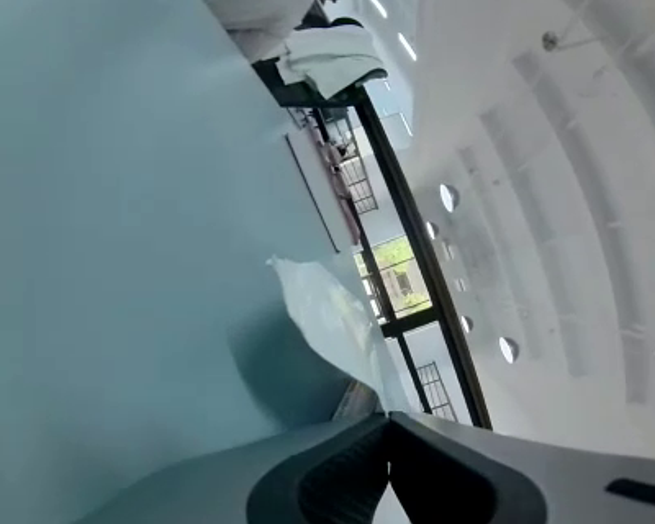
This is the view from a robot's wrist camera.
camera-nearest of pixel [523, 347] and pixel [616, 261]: Pixel [616, 261]
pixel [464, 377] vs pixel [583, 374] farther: Pixel [583, 374]
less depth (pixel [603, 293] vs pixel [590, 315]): Pixel [603, 293]
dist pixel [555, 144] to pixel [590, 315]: 2.8 m
